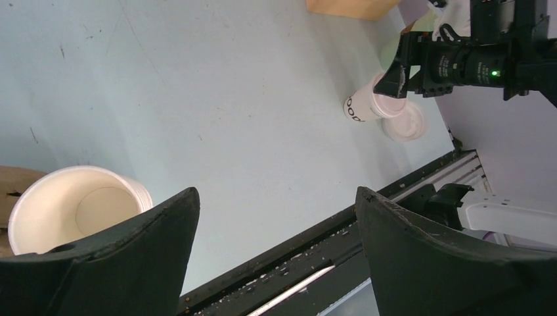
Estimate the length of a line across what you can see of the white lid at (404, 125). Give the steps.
Physical span ≈ 9.8 cm
Opposite edges: (391, 136), (423, 112)
Apparent span = √((423 - 391)² + (136 - 112)²) = 40 px
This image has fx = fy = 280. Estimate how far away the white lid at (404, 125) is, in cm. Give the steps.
Depth = focal length · physical span / apparent span = 280 · 9.8 / 40 = 68.6 cm
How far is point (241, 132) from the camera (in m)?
0.54
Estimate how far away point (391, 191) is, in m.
0.66
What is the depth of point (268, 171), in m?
0.55
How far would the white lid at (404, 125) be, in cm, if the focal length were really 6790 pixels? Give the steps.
Depth = focal length · physical span / apparent span = 6790 · 9.8 / 40 = 1663.5 cm
